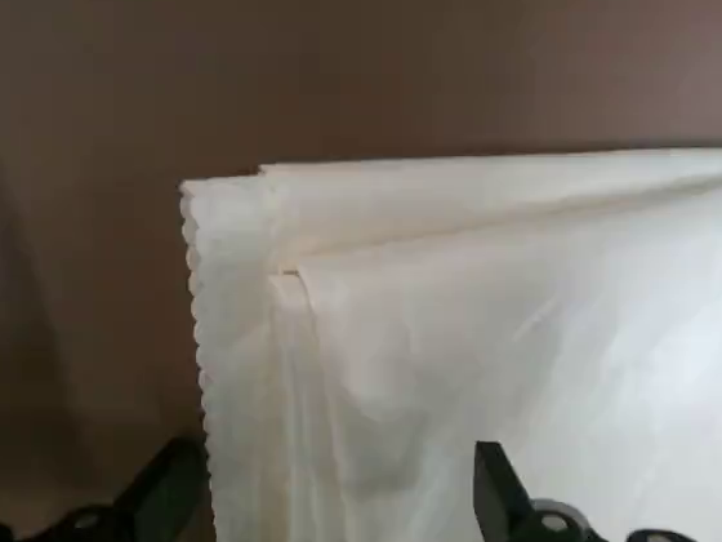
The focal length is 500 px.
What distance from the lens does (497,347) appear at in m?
0.17

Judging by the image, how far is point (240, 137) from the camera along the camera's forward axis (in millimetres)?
132

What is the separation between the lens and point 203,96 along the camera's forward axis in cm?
12.6

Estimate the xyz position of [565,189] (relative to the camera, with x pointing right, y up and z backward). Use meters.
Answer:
(0.073, 0.029, -0.178)

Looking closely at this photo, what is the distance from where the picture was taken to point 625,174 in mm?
189

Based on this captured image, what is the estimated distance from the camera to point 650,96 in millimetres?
192

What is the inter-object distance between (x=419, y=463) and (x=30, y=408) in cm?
11.7

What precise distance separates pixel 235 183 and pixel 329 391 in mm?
66

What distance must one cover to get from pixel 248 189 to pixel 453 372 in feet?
0.29

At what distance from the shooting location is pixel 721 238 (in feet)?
0.69

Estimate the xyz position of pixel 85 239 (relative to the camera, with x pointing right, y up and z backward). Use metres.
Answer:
(-0.067, 0.008, -0.122)

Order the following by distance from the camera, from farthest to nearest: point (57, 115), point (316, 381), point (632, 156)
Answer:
1. point (632, 156)
2. point (316, 381)
3. point (57, 115)

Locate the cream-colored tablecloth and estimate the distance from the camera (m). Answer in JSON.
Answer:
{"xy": [490, 356], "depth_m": 0.173}

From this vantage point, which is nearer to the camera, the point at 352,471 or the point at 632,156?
the point at 352,471

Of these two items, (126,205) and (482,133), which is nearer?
(126,205)

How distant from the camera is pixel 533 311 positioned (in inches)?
6.94

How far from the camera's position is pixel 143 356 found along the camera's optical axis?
135 mm

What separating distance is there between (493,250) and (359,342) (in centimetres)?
5.4
